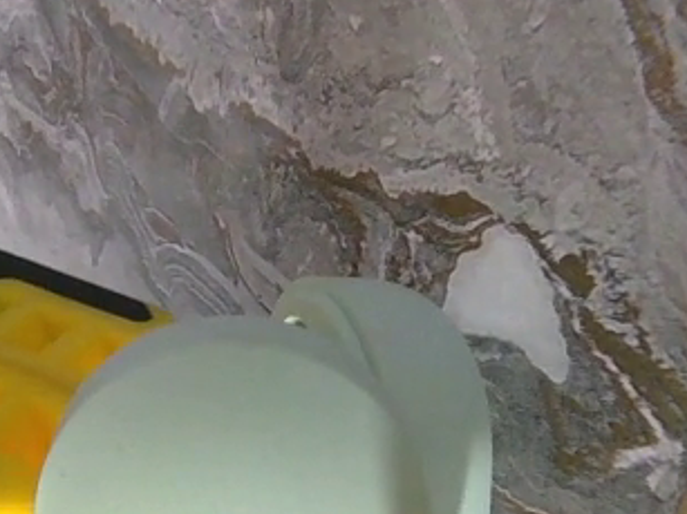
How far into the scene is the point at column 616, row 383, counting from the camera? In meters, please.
0.111
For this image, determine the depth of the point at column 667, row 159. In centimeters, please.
10.1
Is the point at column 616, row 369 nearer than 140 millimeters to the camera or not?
yes
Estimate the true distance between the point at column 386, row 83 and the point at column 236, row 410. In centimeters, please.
6.8
